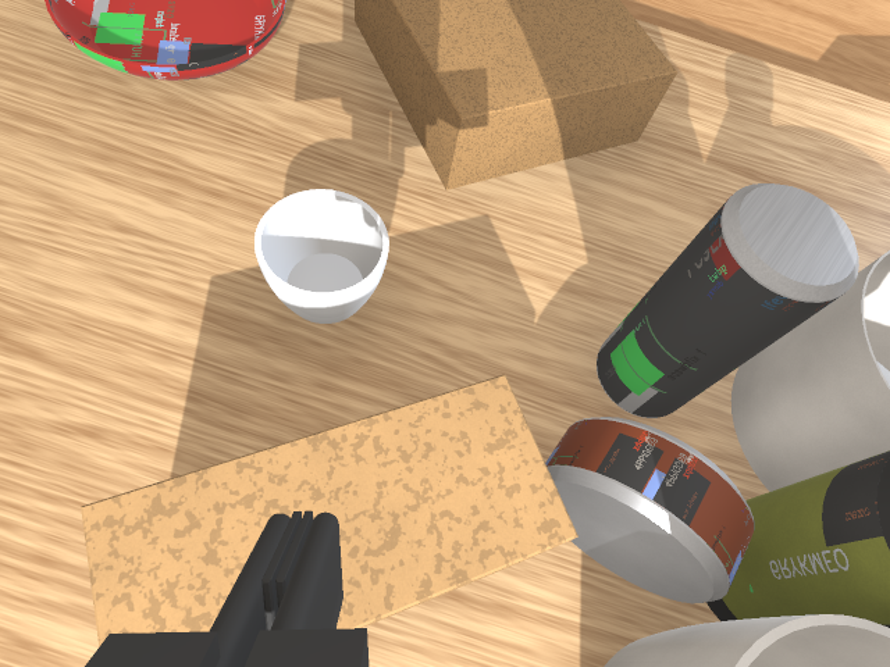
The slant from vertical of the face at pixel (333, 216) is 10°.
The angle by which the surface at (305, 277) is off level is 0°.
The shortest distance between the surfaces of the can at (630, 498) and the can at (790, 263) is 41 mm.
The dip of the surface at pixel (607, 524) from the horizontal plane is 90°.
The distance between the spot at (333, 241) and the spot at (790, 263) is 221 mm.
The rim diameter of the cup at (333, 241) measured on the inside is 58 mm.
